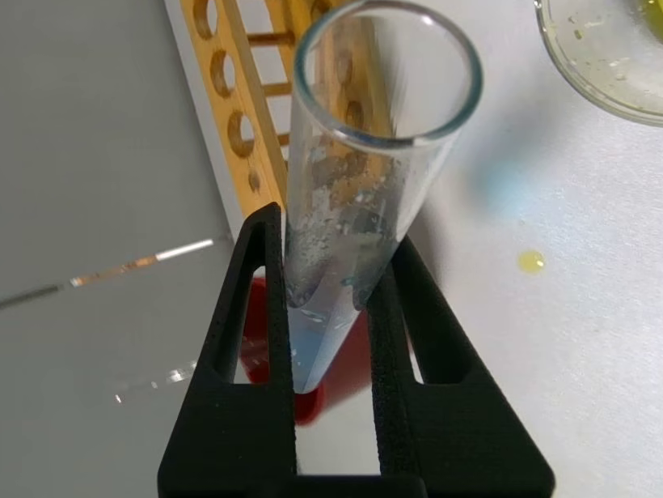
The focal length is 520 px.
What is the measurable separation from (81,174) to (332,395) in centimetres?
27.3

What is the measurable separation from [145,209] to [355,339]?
0.808ft

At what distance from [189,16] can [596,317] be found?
0.231 meters

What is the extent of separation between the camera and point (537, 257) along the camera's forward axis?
0.249 metres

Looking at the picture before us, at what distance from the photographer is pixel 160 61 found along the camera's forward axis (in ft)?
1.437

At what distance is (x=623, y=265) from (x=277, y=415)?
19.1 cm

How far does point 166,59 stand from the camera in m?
0.442

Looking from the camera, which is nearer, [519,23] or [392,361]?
[392,361]

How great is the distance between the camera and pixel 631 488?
0.247 m

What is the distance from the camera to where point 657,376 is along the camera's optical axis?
0.225m

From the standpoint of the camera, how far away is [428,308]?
100 millimetres

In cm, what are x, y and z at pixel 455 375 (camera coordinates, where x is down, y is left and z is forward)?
(2.0, -2.0, 8.7)

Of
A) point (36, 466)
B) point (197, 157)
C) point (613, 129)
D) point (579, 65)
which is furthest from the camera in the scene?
point (197, 157)

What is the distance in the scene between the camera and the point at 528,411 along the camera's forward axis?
27.6 cm

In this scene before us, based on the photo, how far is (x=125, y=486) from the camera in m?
0.392

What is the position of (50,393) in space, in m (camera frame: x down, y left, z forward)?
(0.107, 0.207, 0.365)

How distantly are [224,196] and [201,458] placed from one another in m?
0.402

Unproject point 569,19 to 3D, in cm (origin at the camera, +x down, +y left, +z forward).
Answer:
(-8.6, -8.8, 20.2)

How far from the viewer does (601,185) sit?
219 millimetres

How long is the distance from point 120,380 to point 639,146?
0.368 m

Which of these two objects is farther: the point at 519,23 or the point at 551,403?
the point at 551,403

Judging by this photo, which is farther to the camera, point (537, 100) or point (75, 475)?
point (75, 475)

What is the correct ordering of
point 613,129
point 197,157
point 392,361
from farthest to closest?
1. point 197,157
2. point 613,129
3. point 392,361
